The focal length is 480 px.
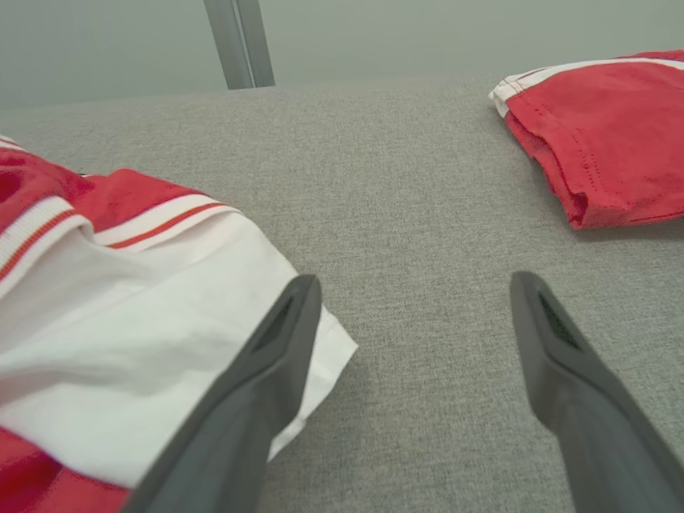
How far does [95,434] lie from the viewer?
0.453ft

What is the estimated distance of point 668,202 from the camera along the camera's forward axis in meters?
0.216

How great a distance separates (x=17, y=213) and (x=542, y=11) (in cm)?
76.1

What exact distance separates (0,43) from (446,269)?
2.619 feet

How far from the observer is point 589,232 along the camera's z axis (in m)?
0.234

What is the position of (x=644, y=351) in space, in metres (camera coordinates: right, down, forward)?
(0.123, 0.039, 0.183)

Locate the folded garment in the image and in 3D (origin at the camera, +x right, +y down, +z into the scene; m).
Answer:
[659,141], at (0.164, -0.060, 0.229)

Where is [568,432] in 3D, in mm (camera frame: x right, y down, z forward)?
(37, 29, 74)

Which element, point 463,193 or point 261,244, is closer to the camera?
point 261,244

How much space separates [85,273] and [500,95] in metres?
0.267

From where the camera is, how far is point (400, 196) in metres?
0.269

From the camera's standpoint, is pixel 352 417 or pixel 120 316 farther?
pixel 352 417

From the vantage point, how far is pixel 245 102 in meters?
0.402

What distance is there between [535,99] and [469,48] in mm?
491

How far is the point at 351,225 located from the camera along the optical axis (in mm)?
253

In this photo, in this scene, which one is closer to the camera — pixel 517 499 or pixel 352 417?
pixel 517 499

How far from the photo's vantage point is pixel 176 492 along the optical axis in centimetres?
6.4

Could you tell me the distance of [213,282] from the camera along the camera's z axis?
16.6cm
